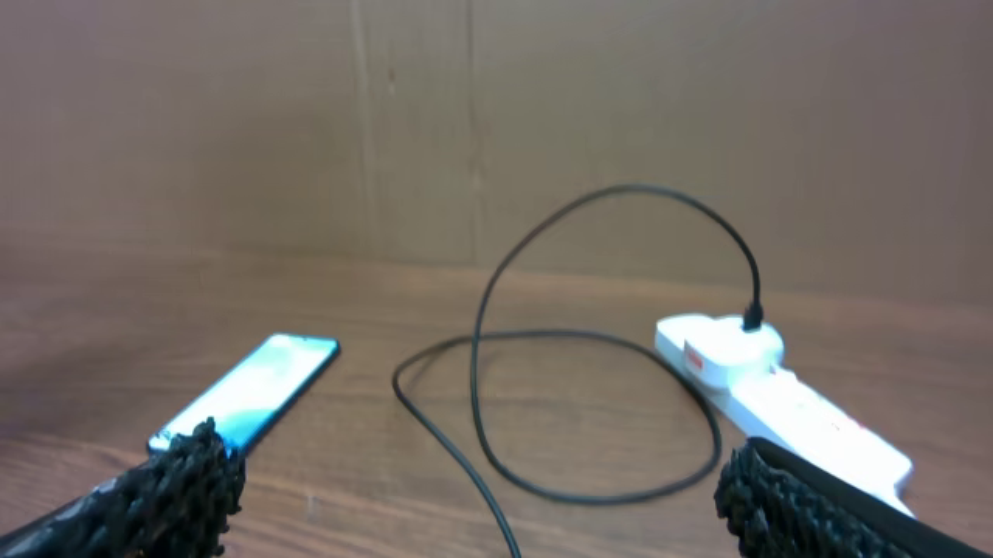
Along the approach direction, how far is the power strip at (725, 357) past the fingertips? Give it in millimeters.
239 millimeters

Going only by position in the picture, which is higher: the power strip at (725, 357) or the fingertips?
The power strip at (725, 357)

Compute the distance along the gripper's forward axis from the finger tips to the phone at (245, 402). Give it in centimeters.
24.8 centimeters

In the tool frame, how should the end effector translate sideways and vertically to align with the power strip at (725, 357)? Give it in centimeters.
Right 16.9 centimeters and down 13.5 centimeters

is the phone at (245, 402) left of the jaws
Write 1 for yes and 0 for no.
1

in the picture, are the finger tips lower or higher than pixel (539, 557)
Higher

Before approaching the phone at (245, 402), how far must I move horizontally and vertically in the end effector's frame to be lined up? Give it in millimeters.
Left 197 millimeters and down 185 millimeters

